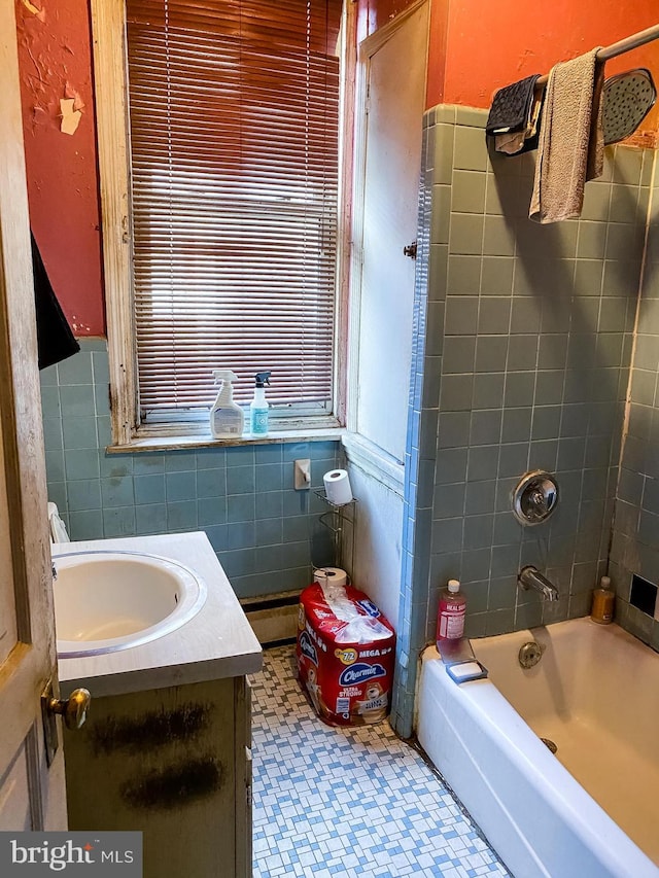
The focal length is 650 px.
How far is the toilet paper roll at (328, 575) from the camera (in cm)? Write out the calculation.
Opposite edges: (313, 575), (347, 577)
Actual size: about 12.3 cm
Size in pixels = sqrt((347 - 313)^2 + (577 - 575)^2) = 34 px
Distance from the camera = focal length * actual size / size in pixels = 650 * 12.3 / 34 = 235.1 cm
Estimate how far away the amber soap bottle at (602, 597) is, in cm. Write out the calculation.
Opposite edges: (607, 576), (600, 624)
Actual size: about 16.0 cm
Size in pixels = sqrt((607 - 600)^2 + (624 - 576)^2) = 49 px
Distance from the camera = focal length * actual size / size in pixels = 650 * 16.0 / 49 = 212.2 cm
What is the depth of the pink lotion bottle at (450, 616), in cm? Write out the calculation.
Opposite edges: (453, 579), (448, 651)
Actual size: about 21.8 cm
Size in pixels = sqrt((453 - 448)^2 + (651 - 579)^2) = 72 px
Distance from the camera = focal length * actual size / size in pixels = 650 * 21.8 / 72 = 196.8 cm
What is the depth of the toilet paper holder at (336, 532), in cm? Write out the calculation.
Opposite edges: (323, 488), (322, 567)
Actual size: about 30.4 cm
Size in pixels = sqrt((323 - 322)^2 + (567 - 488)^2) = 79 px
Distance from the camera = focal length * actual size / size in pixels = 650 * 30.4 / 79 = 250.1 cm
